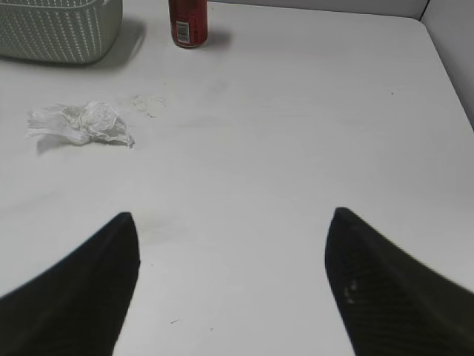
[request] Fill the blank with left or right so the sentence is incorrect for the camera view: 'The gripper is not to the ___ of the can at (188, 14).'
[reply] right
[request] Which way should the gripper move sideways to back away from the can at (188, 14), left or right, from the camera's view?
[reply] right
